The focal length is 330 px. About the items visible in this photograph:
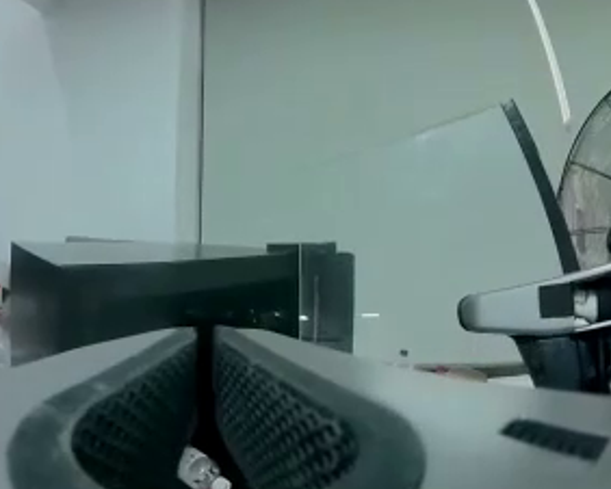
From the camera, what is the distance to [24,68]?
1647mm

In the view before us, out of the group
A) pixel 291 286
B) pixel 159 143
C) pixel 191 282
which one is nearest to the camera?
pixel 191 282

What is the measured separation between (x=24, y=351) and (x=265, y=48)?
5.901 ft

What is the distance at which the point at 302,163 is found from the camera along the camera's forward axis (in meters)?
1.615

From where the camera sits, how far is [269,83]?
1.625 m

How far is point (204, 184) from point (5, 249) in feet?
5.263

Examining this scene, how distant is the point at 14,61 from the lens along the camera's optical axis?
5.469 feet

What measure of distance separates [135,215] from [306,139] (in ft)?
3.176

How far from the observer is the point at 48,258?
0.278m

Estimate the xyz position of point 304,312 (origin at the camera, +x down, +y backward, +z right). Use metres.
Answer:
(0.110, -0.550, 0.000)

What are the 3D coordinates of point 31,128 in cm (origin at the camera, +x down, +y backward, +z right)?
(-74.7, -164.2, -187.0)

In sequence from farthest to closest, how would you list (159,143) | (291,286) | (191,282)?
(159,143) → (291,286) → (191,282)

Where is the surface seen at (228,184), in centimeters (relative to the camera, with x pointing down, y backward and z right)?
(-30.8, -167.3, -39.6)

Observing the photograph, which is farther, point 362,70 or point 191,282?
point 362,70

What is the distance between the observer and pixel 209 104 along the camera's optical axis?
1675mm

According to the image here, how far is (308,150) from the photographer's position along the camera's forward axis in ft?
5.276

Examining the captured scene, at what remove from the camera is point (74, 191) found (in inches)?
62.69

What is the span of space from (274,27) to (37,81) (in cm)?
176.5

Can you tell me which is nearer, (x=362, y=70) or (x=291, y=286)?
(x=291, y=286)

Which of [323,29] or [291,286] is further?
[323,29]

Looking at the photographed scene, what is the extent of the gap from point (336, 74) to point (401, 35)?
15.96 inches

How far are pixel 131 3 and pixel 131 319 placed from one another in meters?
2.168

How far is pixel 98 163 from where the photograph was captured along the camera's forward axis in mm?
1558
